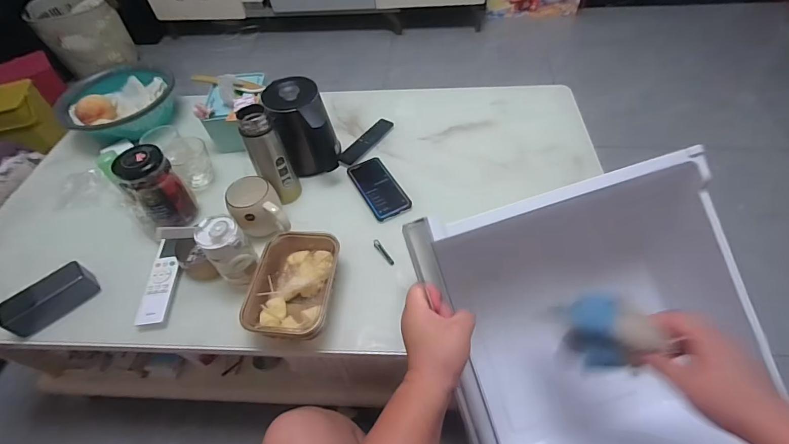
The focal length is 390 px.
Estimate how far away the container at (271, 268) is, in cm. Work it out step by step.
Edge pixels: (303, 231), (276, 337)
Actual size across the view ≈ 18.1 cm
Apparent size = √((303 − 276)² + (337 − 231)²) = 109 px
Depth = focal length × actual size / apparent size = 390 × 18.1 / 109 = 64.8 cm
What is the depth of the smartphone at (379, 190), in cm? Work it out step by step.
Edge pixels: (362, 161), (397, 215)
Actual size across the view ≈ 13.1 cm
Apparent size = √((397 − 362)² + (215 − 161)²) = 64 px
Depth = focal length × actual size / apparent size = 390 × 13.1 / 64 = 79.8 cm
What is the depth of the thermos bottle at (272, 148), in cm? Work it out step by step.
Edge pixels: (244, 106), (290, 202)
Actual size across the view ≈ 20.1 cm
Apparent size = √((290 − 244)² + (202 − 106)²) = 106 px
Depth = focal length × actual size / apparent size = 390 × 20.1 / 106 = 74.0 cm
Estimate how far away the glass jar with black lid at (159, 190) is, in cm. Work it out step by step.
Edge pixels: (129, 148), (183, 226)
Actual size across the view ≈ 17.8 cm
Apparent size = √((183 − 129)² + (226 − 148)²) = 95 px
Depth = focal length × actual size / apparent size = 390 × 17.8 / 95 = 73.1 cm
